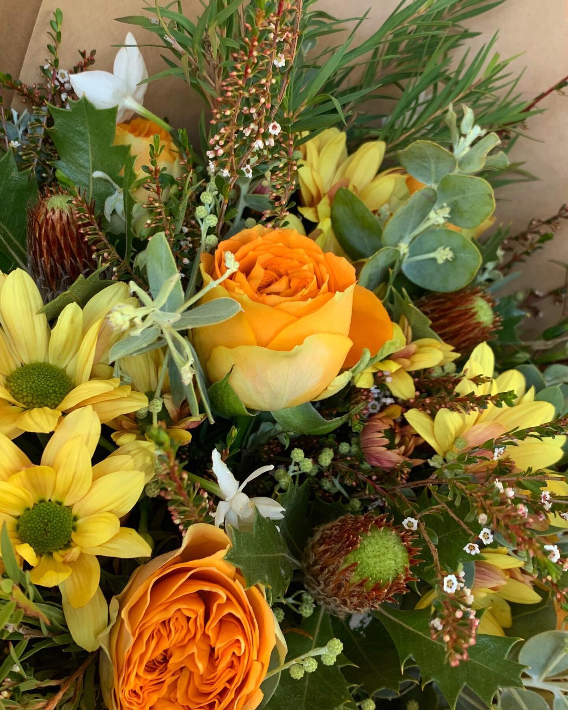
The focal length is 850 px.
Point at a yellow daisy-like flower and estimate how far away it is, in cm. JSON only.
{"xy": [348, 174], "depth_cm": 44.1}
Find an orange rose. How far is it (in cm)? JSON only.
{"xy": [286, 319], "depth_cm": 33.3}
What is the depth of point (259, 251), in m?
0.353
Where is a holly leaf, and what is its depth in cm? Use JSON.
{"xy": [87, 148], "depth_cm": 38.7}
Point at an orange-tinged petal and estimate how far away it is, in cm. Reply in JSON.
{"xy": [281, 370], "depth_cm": 33.2}
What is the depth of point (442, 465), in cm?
38.4
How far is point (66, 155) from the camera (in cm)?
38.8
